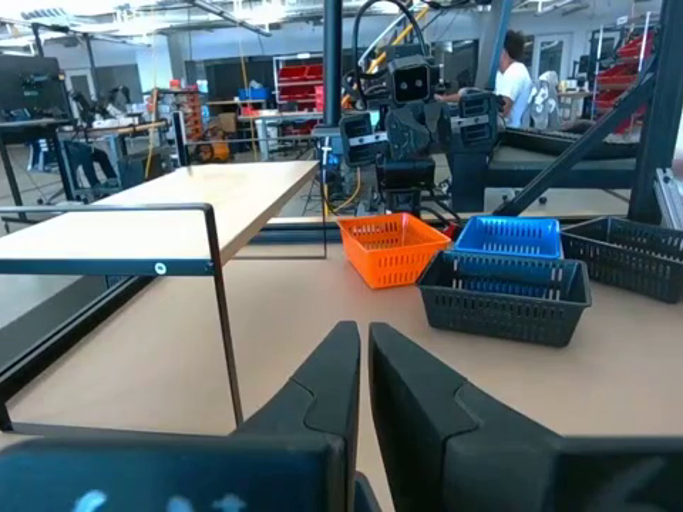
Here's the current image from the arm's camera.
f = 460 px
Guess how far point (167, 374) is from the lens. Measure in m. Answer: ~0.44 m
what's the real distance point (10, 67) to point (167, 374)
Measure in m. Answer: ~3.43 m
Work out how far point (168, 60) is from the camera's viewpoint. Measure in m. Answer: ~3.35 m
